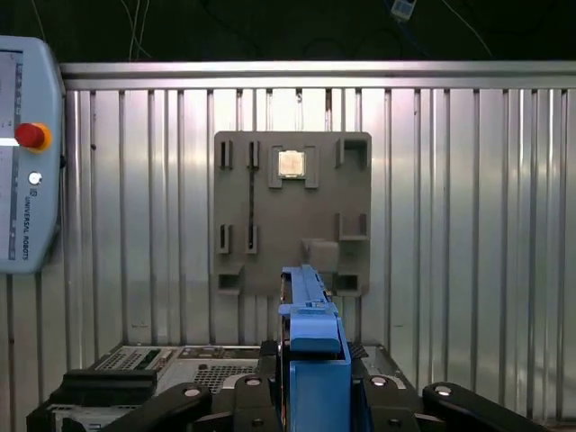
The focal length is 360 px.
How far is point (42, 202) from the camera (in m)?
0.44
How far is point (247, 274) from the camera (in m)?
0.48
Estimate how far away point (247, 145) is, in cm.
44.7
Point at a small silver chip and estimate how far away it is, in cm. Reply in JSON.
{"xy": [291, 163], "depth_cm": 45.8}
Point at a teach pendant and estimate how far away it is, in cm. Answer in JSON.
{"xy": [26, 154], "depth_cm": 43.9}
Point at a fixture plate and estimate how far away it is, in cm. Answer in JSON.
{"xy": [292, 233], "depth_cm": 47.4}
